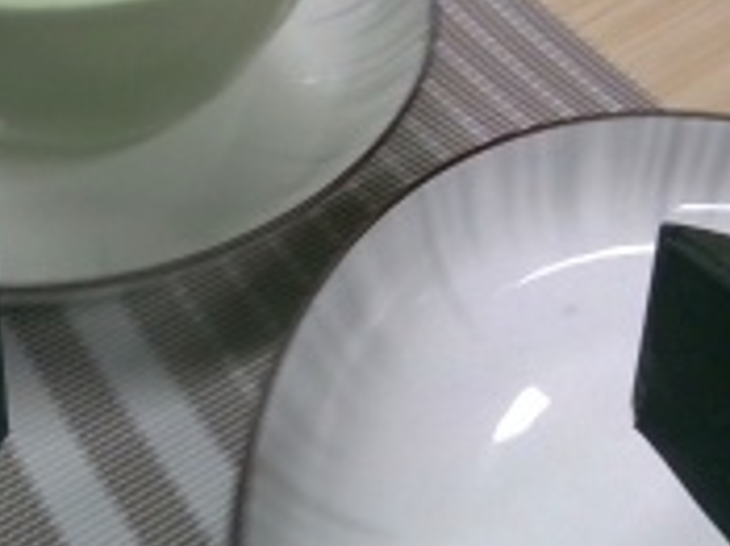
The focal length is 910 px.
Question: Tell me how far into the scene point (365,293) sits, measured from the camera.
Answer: Its depth is about 163 mm.

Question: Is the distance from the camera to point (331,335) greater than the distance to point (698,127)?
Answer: no

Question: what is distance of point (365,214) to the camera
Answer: About 216 mm.

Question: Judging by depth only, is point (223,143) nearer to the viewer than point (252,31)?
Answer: no

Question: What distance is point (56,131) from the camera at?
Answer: Approximately 175 mm.

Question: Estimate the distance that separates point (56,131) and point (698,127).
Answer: Best guess: 130 mm.

